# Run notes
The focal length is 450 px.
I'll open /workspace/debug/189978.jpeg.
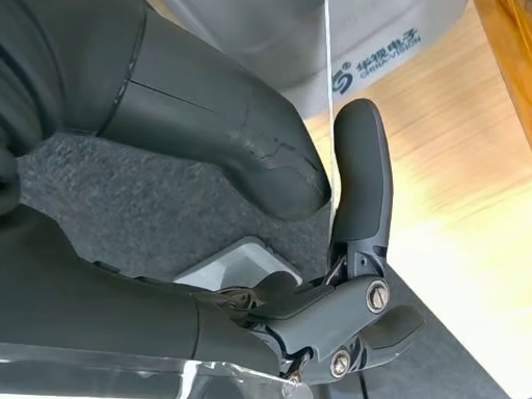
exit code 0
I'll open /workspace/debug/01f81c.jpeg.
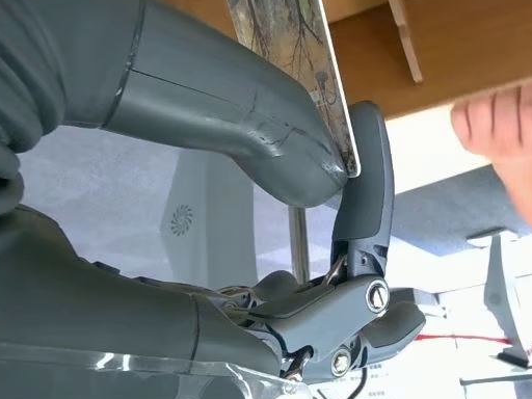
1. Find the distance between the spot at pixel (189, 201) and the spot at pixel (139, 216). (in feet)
4.8
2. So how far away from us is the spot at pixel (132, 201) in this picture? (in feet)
8.4
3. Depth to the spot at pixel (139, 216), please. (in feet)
9.0
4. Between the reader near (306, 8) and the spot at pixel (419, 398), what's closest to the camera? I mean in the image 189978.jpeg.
reader near (306, 8)
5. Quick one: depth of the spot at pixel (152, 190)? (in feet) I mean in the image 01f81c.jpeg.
8.0
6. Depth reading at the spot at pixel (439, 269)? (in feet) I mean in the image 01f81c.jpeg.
13.8
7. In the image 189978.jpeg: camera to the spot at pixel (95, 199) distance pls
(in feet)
4.2
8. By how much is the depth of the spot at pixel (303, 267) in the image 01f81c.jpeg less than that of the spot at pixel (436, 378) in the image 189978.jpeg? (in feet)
2.0
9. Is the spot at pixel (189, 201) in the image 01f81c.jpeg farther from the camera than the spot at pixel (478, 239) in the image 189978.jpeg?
Yes.
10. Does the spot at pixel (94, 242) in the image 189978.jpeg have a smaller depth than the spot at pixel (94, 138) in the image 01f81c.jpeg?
Yes.
